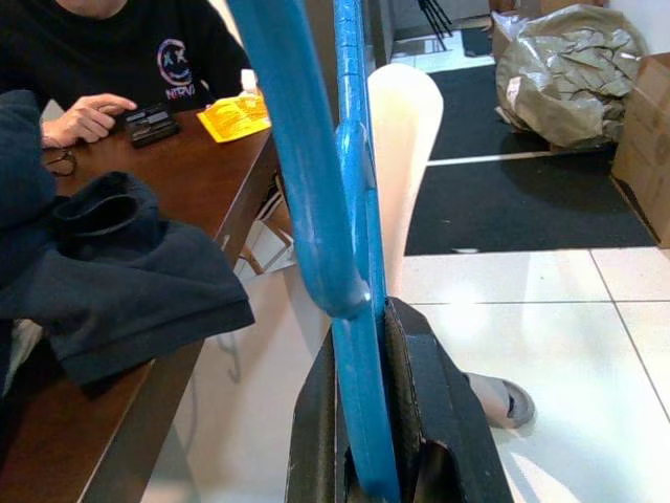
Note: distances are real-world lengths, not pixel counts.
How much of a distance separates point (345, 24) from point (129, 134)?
603 millimetres

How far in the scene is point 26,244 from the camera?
0.937ft

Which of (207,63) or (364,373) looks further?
(207,63)

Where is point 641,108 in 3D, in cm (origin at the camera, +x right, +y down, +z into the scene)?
(88.5, -39.8, 121.3)

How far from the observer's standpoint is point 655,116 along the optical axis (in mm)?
1142

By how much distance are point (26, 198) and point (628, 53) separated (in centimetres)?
179.9

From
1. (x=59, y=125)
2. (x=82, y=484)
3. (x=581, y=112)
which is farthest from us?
(x=581, y=112)

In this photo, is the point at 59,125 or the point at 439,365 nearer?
the point at 439,365

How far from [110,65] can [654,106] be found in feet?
4.38

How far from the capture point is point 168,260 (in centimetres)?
32.1

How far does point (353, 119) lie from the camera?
0.11 metres

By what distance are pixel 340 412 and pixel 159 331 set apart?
262 millimetres

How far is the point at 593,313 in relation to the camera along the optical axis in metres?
1.02

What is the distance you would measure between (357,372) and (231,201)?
39.5cm

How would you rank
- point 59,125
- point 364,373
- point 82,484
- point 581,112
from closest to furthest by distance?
point 364,373 → point 82,484 → point 59,125 → point 581,112

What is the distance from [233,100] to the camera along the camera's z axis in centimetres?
65.7

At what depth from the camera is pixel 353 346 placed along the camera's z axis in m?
0.07

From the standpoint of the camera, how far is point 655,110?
3.745ft

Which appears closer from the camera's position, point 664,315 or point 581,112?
point 664,315

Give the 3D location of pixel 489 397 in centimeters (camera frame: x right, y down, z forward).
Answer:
(31.5, 30.2, 85.3)

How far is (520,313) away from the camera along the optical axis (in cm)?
106.9

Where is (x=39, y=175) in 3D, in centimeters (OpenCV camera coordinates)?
(-21.7, -5.3, 31.3)

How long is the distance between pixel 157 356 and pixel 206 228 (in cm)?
14.9
